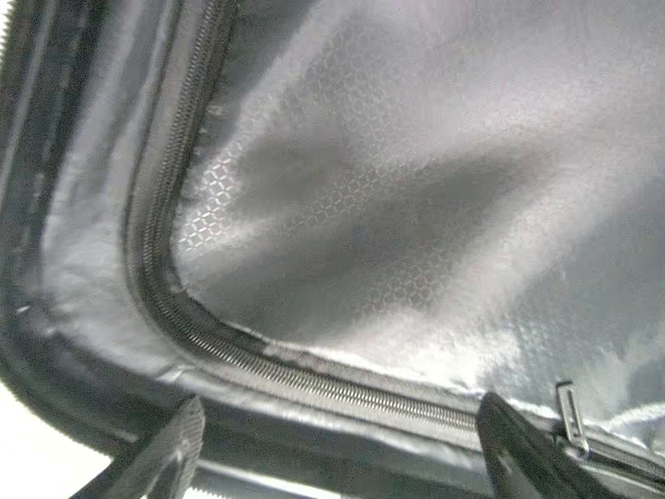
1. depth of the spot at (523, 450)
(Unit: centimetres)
about 7.0 cm
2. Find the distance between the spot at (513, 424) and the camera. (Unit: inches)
about 3.0 in
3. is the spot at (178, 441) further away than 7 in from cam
no
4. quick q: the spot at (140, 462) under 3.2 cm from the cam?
no
